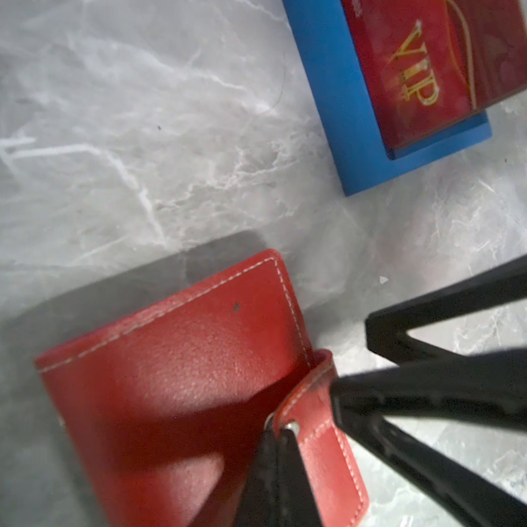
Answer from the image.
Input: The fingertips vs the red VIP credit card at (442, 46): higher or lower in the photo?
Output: lower
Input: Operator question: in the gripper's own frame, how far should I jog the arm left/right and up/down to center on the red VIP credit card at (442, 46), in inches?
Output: right: 2.5 in, then up: 4.2 in
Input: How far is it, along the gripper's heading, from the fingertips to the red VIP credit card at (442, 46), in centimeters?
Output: 8.0 cm
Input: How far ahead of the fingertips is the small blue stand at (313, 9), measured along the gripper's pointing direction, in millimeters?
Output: 95 mm
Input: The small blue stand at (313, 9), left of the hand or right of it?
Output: right
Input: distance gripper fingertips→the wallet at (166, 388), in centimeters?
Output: 3.9 cm
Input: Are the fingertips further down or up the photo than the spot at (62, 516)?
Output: up
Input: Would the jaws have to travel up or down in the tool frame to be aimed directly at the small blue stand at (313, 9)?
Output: up
